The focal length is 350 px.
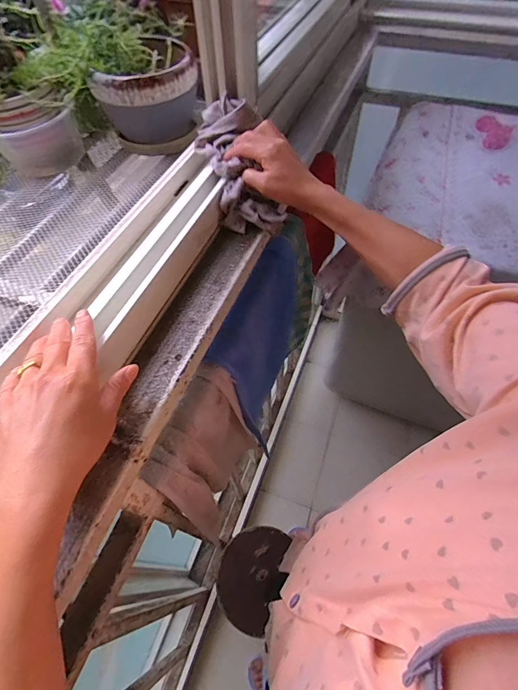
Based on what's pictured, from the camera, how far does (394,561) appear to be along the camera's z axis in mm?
241

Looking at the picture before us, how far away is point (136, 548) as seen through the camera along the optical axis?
1.219 ft

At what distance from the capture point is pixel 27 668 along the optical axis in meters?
0.182

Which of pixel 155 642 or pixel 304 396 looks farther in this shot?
pixel 304 396

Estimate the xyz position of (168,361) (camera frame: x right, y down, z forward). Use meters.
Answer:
(-0.087, 0.016, 0.338)

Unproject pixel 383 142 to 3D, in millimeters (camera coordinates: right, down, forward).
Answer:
(402, -654, 1126)

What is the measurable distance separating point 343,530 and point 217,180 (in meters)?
0.412

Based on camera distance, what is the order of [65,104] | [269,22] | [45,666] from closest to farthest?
[45,666], [65,104], [269,22]

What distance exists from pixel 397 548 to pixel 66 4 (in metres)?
0.951

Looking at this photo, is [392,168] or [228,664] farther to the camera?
[228,664]

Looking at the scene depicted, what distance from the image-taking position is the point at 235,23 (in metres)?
0.388

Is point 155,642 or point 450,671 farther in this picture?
point 155,642

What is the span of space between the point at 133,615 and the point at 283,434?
39.29 inches

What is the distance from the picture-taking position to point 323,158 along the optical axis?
765mm

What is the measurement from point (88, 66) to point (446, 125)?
82.5 centimetres

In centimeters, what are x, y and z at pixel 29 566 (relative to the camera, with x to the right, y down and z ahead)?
(-12.6, 12.2, 19.2)

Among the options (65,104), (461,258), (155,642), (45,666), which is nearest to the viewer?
(45,666)

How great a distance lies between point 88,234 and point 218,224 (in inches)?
8.00

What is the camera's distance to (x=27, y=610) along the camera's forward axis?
0.615 feet

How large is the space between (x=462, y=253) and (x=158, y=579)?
1.118m

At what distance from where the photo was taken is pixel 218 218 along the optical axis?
43.6 cm

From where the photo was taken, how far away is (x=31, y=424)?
0.225m

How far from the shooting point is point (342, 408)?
4.625 feet
